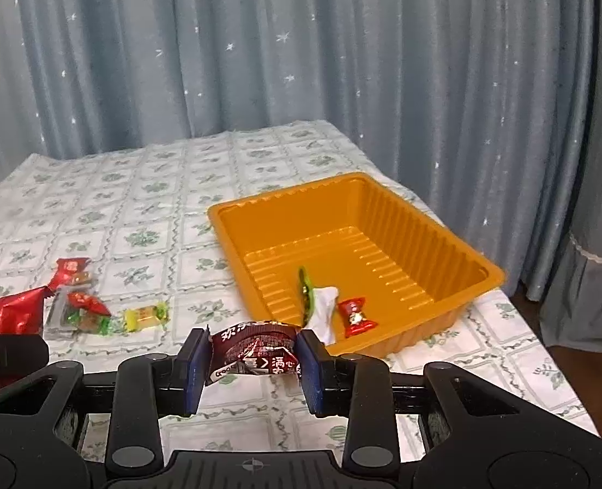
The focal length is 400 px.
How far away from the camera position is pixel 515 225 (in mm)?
1334

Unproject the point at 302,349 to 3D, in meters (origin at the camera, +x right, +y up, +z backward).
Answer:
(0.001, -0.032, -0.123)

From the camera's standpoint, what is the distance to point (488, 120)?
1.183m

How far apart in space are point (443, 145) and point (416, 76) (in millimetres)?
206

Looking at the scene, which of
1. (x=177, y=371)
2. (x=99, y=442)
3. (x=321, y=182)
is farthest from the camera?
(x=321, y=182)

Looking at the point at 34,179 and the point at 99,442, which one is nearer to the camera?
the point at 99,442

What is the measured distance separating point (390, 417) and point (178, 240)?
0.506 metres

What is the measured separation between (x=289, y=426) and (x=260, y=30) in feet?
2.890

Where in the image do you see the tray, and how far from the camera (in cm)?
[398, 246], 46.5 cm

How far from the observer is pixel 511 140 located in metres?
1.197

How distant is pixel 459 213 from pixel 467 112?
375 millimetres

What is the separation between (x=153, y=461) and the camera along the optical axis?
0.055 meters

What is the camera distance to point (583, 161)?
1.119 meters

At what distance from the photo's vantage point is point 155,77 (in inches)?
33.46

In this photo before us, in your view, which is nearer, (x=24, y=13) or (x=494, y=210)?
(x=24, y=13)

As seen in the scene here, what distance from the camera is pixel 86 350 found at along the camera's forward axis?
1.205 ft

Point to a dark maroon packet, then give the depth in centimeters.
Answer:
(259, 350), 13.1 centimeters

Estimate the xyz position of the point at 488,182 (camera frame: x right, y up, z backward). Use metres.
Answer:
(0.656, 0.209, -1.303)

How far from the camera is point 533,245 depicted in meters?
1.391
